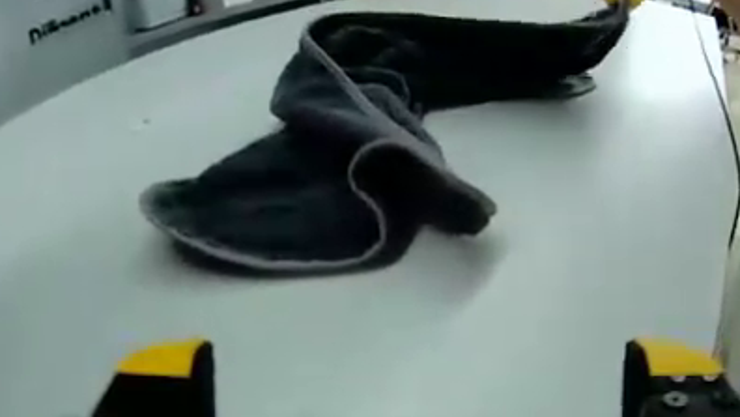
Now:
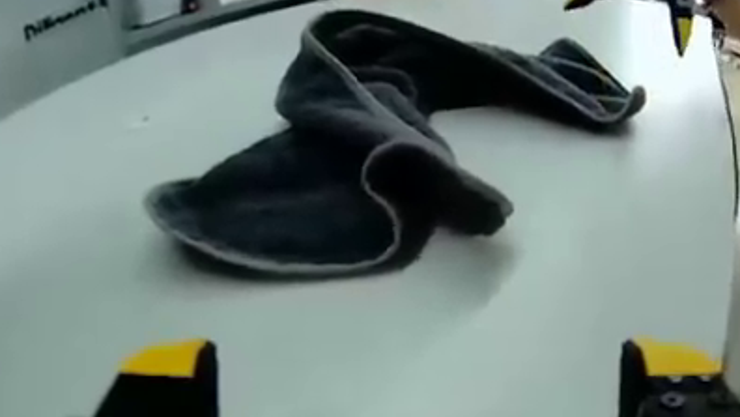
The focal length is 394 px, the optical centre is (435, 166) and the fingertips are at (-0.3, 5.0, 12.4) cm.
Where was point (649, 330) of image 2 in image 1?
[641, 329]
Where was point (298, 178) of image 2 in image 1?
[290, 177]
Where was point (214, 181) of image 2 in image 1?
[209, 181]
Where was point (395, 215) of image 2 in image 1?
[380, 213]
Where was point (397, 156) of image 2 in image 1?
[383, 155]
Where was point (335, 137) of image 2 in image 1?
[326, 136]
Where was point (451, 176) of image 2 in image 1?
[435, 176]
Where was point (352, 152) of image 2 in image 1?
[341, 151]
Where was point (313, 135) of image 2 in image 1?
[305, 135]
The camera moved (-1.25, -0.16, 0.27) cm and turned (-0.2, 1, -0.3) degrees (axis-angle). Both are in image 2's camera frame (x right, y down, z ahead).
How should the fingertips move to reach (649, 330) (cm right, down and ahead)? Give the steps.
Match in image 1: (641, 329)
Lens distortion: too large to triangulate
Estimated depth ≈ 17.6 cm
Right of the camera ≈ 11.5 cm
Down from the camera ≈ 8.8 cm
Offset = (right, down, depth) - fingertips = (11.5, 8.8, 17.6) - (-0.3, 5.0, 12.4) = (11.8, 3.8, 5.2) cm
Is that point where the fingertips would close? no
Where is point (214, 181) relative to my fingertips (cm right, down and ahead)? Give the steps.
Match in image 1: (209, 181)
Lens distortion: too large to triangulate
Estimated depth ≈ 25.6 cm
Right of the camera ≈ -16.2 cm
Down from the camera ≈ 1.1 cm
Offset = (right, down, depth) - fingertips = (-16.2, 1.1, 25.6) - (-0.3, 5.0, 12.4) = (-15.9, -3.9, 13.2) cm
Is that point where the fingertips would close? no
